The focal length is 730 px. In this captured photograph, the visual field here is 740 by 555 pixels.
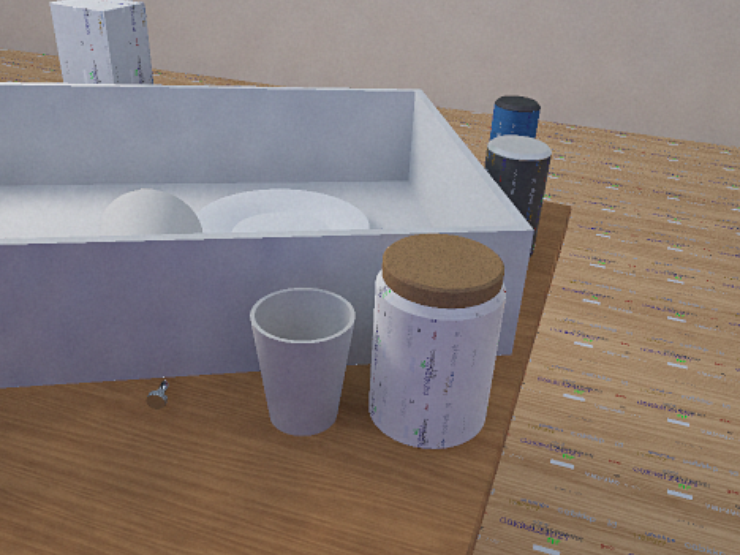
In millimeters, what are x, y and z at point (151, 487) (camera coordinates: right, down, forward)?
(-142, 138, 476)

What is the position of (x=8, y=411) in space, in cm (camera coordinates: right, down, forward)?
(-26.1, 9.8, 53.6)

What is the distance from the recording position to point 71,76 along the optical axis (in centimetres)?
87.7

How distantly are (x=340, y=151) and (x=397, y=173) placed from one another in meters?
0.081

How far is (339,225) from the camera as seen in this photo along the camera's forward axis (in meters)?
0.811

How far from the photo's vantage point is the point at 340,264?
21.83 inches

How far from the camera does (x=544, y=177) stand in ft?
2.416

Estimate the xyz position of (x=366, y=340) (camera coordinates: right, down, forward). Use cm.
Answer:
(-0.3, 5.2, 59.3)

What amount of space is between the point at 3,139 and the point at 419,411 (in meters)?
0.624

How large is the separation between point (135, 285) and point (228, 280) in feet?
0.216

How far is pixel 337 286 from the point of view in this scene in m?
0.564

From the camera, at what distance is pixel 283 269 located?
54.9 centimetres

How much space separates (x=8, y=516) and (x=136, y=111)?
532mm

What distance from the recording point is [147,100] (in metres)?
0.856

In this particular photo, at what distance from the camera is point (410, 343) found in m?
0.472

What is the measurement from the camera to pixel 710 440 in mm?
1494
